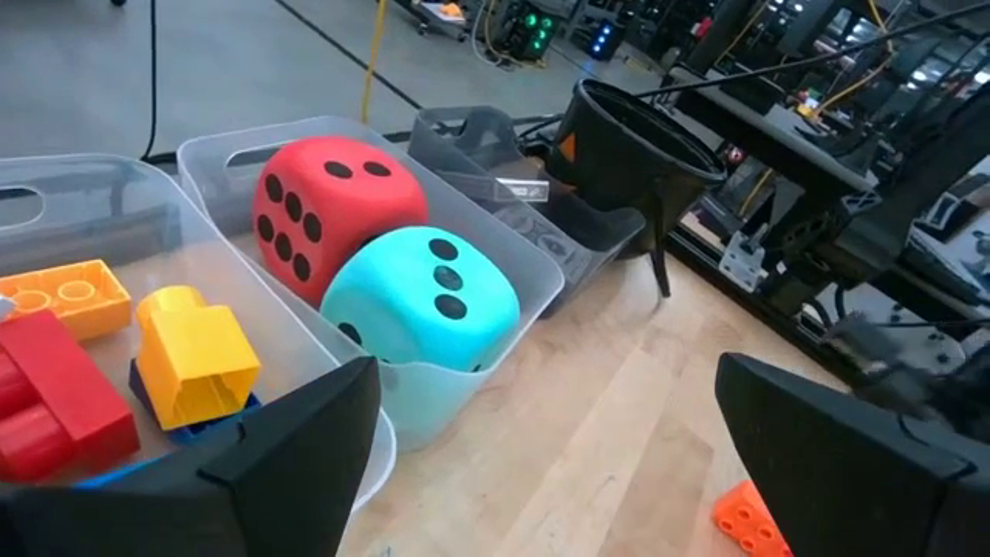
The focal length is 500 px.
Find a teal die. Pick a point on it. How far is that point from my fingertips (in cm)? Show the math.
Where the fingertips would meet: at (545, 371), depth ≈ 11.0 cm
Teal die: at (421, 300), depth ≈ 23.7 cm
Ahead = object depth − fingertip depth = 23.7 − 11.0 = 12.7 cm
Right of the fingertips ≈ -4.7 cm
Down from the fingertips ≈ -1.1 cm
Distance = √(ahead² + right² + down²) = √(12.7² + (-4.7)² + (-1.1)²) = 13.6 cm
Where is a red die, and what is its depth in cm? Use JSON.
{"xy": [337, 194], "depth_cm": 27.2}
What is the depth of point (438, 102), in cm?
285.1
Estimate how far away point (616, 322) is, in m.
0.461
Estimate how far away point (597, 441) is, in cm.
33.9
